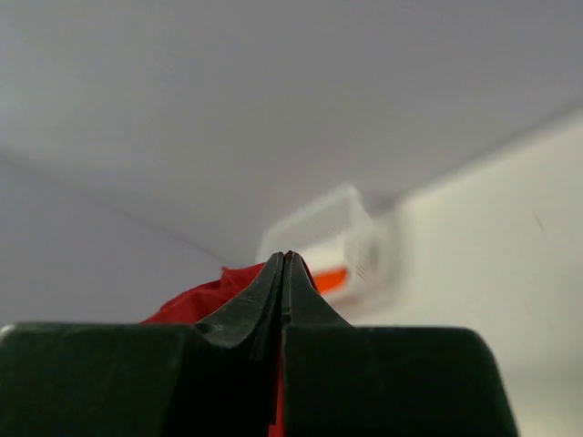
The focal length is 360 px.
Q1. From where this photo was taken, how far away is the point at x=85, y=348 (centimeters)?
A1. I'd say 3.3 cm.

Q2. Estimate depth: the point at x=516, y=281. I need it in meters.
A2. Somewhere near 0.534 m.

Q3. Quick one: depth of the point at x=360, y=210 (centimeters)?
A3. Somewhere near 77.2 cm.

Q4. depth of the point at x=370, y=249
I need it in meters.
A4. Depth: 0.786 m.

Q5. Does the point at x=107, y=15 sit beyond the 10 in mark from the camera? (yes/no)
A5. Yes.

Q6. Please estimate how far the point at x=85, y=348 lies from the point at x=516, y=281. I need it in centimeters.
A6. That's roughly 61.5 cm.

